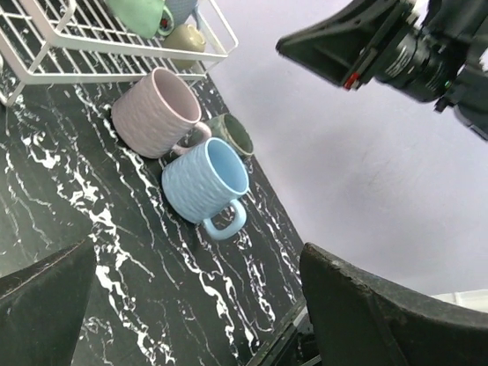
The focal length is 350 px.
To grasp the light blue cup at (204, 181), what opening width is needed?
4.7 in.
